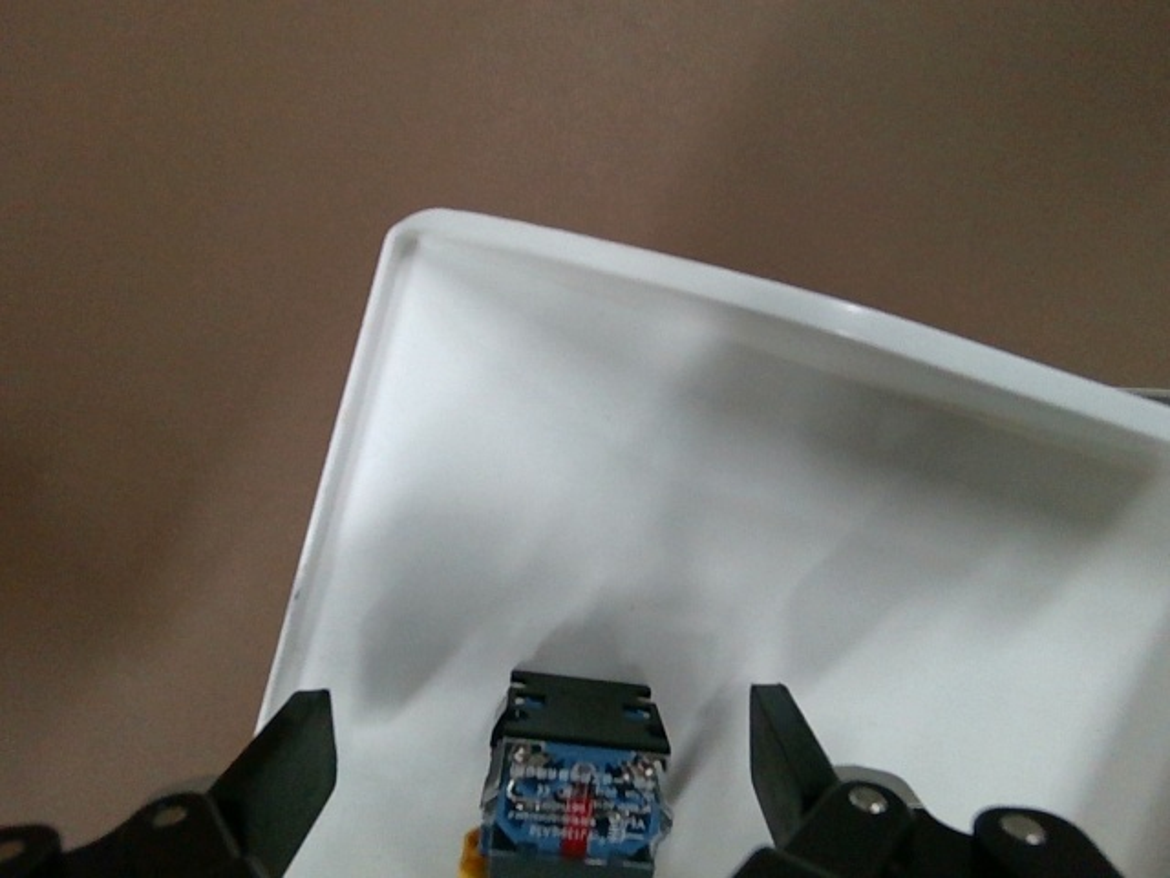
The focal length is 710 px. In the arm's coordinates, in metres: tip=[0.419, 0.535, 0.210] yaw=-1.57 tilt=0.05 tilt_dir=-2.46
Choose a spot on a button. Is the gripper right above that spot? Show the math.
Button: pixel (576, 778)
Going straight down, the gripper lands at: (543, 698)
Gap right in the picture ~ 0.008 m
Gap up in the picture ~ -0.011 m
Picture right, in the arm's axes = (cos(yaw), sin(yaw)) = (cos(-1.57), sin(-1.57)) = (0.001, -1.000)
Picture up, in the arm's axes = (-sin(yaw), cos(yaw)) = (1.000, 0.001)
Move = gap right * picture right + gap up * picture up = 0.008 * (0.001, -1.000) + (-0.011) * (1.000, 0.001) = (-0.011, -0.008) m
Target = tip + move = (0.419, 0.535) + (-0.011, -0.008) = (0.408, 0.527) m
Distance to move = sqrt((-0.011)**2 + (-0.008)**2) = 0.014 m
Lined up (within 0.02 m)? 0.014 < 0.02, so yes
